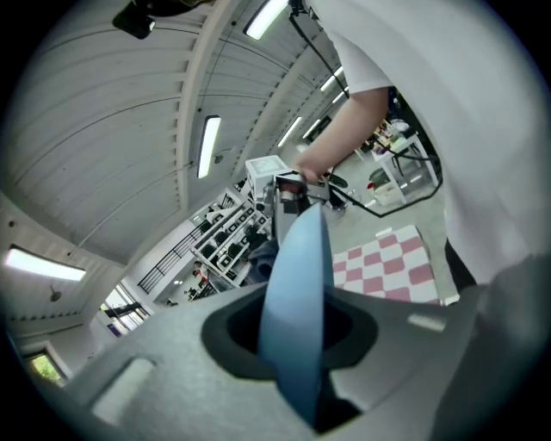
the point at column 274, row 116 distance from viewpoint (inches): 114.9
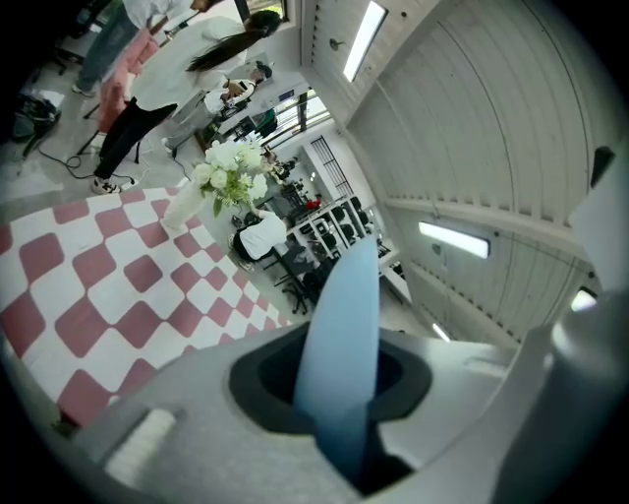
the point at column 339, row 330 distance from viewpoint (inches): 3.1
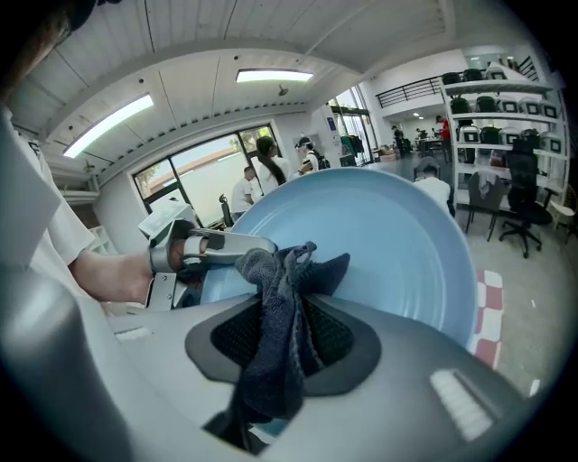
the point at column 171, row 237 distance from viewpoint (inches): 4.9
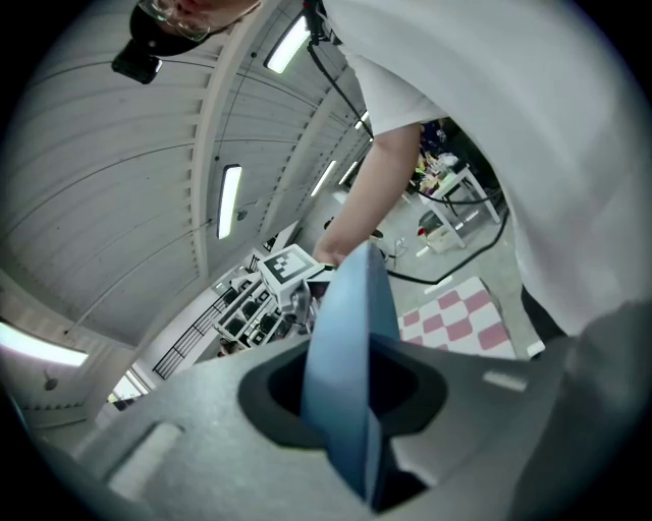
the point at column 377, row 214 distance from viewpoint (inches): 9.8
